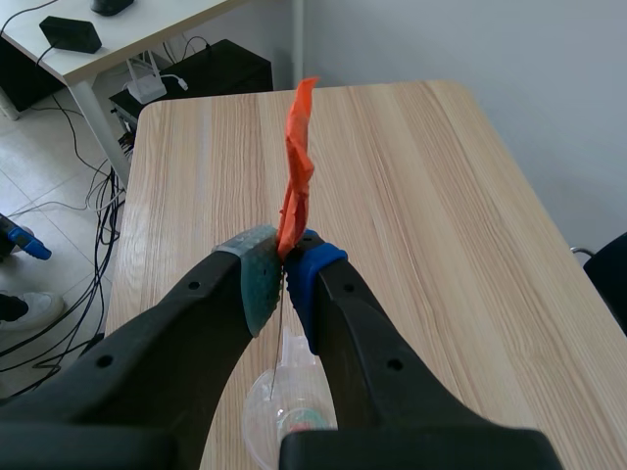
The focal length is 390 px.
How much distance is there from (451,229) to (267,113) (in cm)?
36.6

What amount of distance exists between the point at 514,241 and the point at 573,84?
554 millimetres

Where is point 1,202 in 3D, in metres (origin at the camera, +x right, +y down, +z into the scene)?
(-1.268, -0.123, 1.505)

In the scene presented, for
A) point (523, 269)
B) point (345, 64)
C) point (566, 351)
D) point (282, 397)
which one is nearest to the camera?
point (282, 397)

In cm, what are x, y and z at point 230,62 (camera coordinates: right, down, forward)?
(-28.4, -54.4, 121.3)

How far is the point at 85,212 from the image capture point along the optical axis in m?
1.484

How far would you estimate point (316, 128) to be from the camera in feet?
2.121

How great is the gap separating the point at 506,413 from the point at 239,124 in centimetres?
55.8

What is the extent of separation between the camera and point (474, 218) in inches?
21.45

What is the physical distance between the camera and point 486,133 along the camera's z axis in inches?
25.61

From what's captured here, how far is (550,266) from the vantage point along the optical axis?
19.70 inches

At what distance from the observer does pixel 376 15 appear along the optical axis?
1124 millimetres

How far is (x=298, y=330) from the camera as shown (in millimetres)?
445

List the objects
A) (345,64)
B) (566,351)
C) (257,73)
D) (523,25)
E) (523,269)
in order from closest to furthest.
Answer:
(566,351), (523,269), (523,25), (257,73), (345,64)

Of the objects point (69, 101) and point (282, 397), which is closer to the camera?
point (282, 397)

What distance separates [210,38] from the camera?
1.736 meters

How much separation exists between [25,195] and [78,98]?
1028mm

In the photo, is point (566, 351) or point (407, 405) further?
point (566, 351)

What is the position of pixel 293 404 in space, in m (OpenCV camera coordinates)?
(-0.028, 0.179, 0.398)

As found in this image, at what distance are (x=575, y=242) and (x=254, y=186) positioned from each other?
3.144ft

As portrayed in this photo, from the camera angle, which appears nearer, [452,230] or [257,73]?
[452,230]

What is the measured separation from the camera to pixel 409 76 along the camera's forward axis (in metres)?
1.167

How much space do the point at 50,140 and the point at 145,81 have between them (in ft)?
3.134
